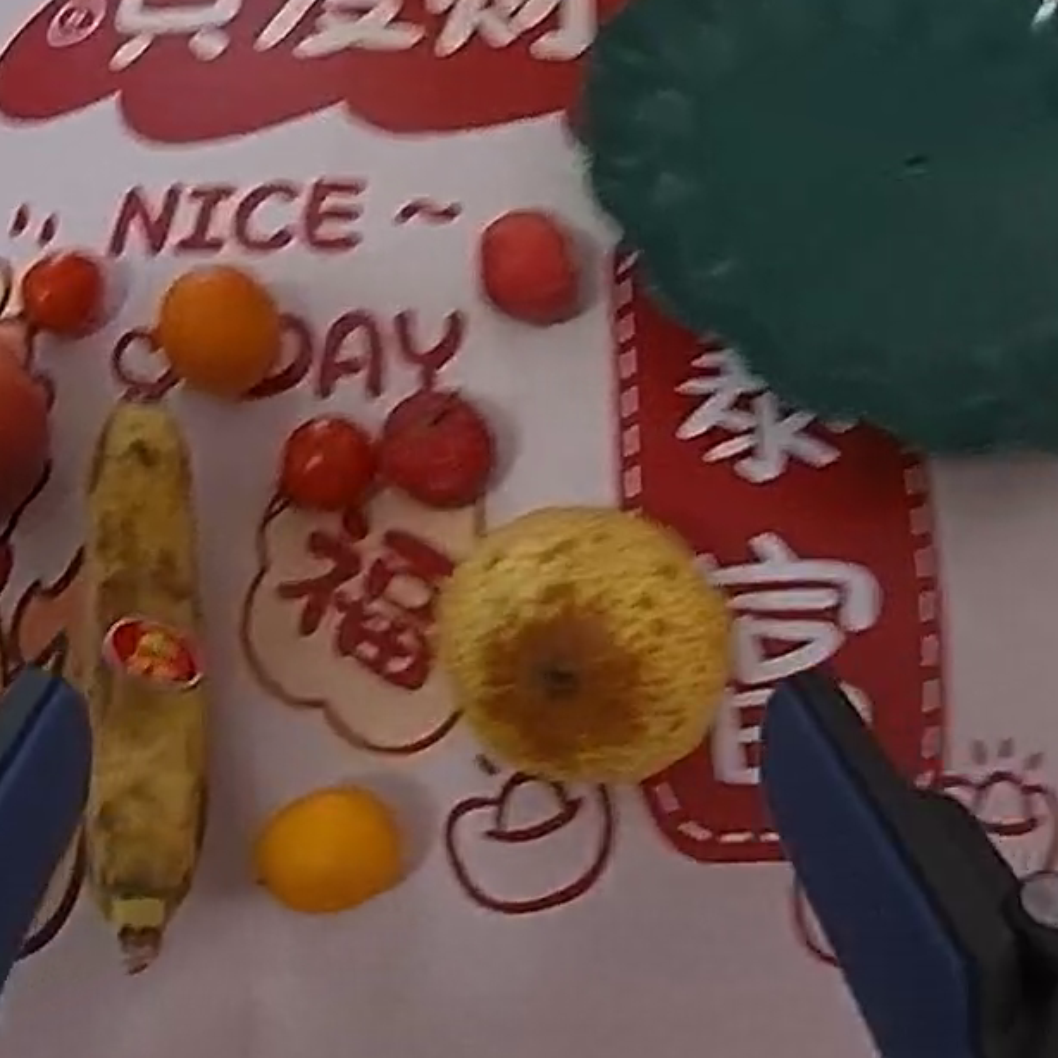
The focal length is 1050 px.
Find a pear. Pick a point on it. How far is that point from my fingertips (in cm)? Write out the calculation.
Where the fingertips would meet: at (432, 691), depth ≈ 12.9 cm
Pear: at (581, 643), depth ≈ 22.5 cm
Ahead = object depth − fingertip depth = 22.5 − 12.9 = 9.6 cm
Right of the fingertips ≈ 3.3 cm
Down from the fingertips ≈ 1.6 cm
Distance = √(ahead² + right² + down²) = √(9.6² + 3.3² + 1.6²) = 10.3 cm
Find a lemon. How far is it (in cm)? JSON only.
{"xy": [331, 850], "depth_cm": 23.4}
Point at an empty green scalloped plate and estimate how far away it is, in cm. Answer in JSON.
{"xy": [905, 192], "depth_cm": 33.3}
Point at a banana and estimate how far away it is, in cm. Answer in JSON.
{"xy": [147, 648], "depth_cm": 25.5}
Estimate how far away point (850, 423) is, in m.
0.30
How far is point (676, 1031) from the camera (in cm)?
22.7
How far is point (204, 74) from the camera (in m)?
0.40
